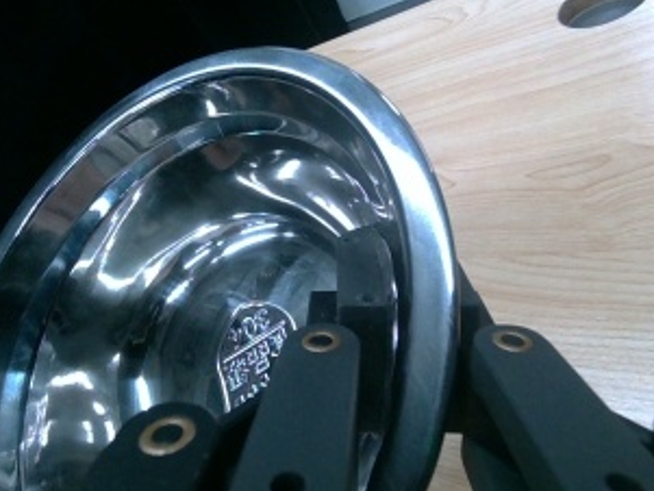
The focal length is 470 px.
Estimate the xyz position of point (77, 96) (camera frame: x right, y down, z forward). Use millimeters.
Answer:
(-576, -344, 1104)

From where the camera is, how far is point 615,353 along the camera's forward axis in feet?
0.52

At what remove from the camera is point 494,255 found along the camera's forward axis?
208mm

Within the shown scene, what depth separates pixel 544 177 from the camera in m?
0.22

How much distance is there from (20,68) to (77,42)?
0.552ft

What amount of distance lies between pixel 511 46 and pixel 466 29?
0.182 ft

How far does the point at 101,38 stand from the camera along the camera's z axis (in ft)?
3.84

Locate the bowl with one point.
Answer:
[216,283]

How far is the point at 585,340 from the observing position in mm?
166

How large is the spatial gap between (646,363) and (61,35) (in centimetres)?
127.8

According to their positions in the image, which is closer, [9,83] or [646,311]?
[646,311]

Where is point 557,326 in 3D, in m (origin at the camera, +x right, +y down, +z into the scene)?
(0.087, 0.031, 0.175)

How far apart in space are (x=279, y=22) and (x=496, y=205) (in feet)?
4.67

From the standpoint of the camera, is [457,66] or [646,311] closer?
[646,311]

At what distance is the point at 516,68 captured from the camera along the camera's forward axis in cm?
27.9

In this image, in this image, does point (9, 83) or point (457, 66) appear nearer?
point (457, 66)

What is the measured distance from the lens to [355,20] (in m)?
1.82

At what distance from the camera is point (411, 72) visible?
0.34m
